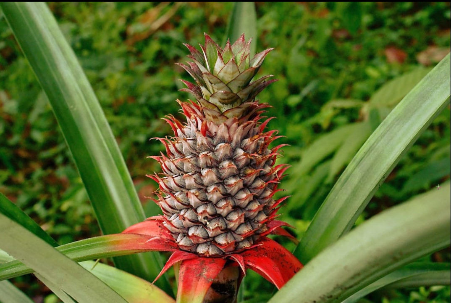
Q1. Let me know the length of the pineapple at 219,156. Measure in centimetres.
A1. I make the pineapple at 219,156 about 18.7 centimetres.

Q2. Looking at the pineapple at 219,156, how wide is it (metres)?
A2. It's about 0.116 metres across.

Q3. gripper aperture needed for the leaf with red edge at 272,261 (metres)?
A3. Approximately 0.032 metres.

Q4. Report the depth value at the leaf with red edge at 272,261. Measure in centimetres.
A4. Somewhere near 50.5 centimetres.

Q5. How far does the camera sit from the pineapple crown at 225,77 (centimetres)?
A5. Maybe 50.2 centimetres.

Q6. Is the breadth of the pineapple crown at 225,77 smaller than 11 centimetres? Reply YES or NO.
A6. YES.

